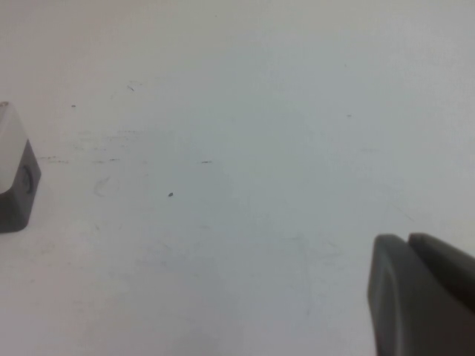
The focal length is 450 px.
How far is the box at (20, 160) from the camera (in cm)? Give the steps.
Real span ≈ 7.9 cm
Edge pixels: (20, 121), (20, 230)
Span in pixels = 230 - 121 = 109 px
Distance from the camera = focal length × real span / span in pixels = 450 × 7.9 / 109 = 32.6 cm
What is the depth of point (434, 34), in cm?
54.3
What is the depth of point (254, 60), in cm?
51.4
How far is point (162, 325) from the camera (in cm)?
25.7
